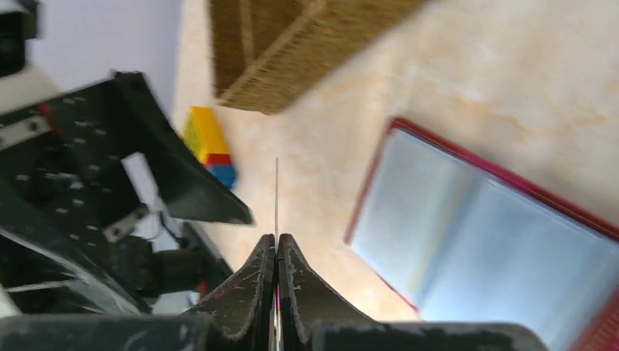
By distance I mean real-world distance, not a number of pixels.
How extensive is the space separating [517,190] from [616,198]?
0.124 ft

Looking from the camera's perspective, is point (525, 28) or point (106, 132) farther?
point (106, 132)

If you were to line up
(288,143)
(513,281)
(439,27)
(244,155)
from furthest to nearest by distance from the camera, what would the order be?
(244,155)
(288,143)
(439,27)
(513,281)

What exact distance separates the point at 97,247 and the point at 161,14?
598mm

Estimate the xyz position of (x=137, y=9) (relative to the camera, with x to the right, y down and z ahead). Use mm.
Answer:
(-304, -293, 666)

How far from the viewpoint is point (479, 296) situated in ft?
0.67

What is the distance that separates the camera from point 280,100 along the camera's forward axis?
1.175 feet

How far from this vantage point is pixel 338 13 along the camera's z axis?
24.0 cm

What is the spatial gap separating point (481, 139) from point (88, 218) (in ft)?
0.75

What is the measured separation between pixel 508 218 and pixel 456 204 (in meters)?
0.03

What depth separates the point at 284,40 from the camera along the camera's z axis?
10.54 inches

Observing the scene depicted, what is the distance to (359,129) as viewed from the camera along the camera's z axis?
29.7 cm

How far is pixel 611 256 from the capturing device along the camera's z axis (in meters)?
0.16

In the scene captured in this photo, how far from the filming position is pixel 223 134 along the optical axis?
0.52 meters

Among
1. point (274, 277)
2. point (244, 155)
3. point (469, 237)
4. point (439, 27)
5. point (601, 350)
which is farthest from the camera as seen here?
point (244, 155)

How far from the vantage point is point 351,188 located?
30.4cm

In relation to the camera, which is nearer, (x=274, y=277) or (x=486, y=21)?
(x=274, y=277)

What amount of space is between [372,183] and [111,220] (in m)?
0.18

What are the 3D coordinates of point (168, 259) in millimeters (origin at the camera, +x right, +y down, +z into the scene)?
(-201, 118, 529)

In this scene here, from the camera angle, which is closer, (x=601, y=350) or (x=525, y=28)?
(x=601, y=350)

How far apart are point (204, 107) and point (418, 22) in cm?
39.7

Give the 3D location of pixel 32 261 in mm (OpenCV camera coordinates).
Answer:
(-141, 44, 185)

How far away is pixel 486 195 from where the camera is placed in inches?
8.03
